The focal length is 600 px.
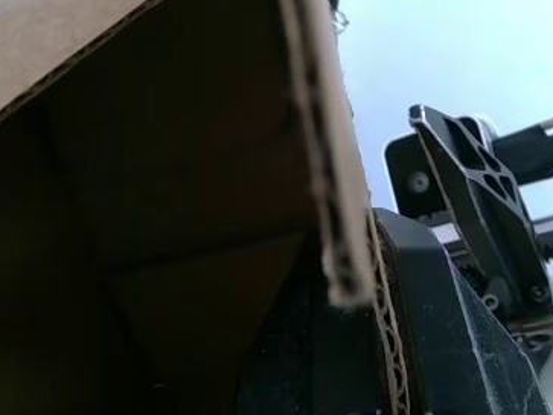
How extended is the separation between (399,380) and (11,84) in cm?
4.9

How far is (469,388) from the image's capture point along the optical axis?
0.199ft

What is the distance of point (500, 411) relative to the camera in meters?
0.062

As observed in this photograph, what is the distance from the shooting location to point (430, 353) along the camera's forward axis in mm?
64

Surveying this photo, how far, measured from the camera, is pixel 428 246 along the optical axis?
0.248 feet

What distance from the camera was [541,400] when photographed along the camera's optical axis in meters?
0.064

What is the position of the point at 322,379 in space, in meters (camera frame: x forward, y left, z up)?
(0.063, -0.005, -0.018)

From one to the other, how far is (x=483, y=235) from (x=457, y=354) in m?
0.099

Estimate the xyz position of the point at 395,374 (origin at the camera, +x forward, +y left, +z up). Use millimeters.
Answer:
(63, -12, -18)

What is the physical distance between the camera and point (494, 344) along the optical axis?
6.8cm

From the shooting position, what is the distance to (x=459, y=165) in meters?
0.162

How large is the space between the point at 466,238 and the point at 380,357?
99mm

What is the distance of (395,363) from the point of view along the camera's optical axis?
0.064 meters

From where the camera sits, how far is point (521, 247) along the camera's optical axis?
0.164 meters

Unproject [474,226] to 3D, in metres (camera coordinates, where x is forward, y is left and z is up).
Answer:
(0.157, -0.052, -0.005)

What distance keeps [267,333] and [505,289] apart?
10.9 centimetres
